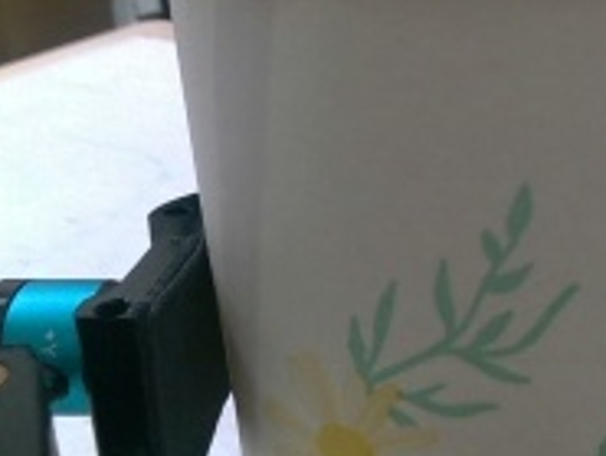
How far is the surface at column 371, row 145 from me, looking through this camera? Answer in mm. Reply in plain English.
The distance from the camera to the surface at column 371, row 145 is 59 mm.
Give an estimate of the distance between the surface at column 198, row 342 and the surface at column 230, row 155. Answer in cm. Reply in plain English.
distance from the surface at column 198, row 342 to the surface at column 230, row 155 is roughly 2.6 cm
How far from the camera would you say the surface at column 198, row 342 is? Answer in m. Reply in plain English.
The surface at column 198, row 342 has a depth from the camera of 0.084 m.
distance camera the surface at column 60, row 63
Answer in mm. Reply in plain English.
From the viewpoint of this photo, the surface at column 60, row 63 is 565 mm away.
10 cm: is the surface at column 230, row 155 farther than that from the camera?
No
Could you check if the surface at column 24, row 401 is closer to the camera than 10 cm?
Yes
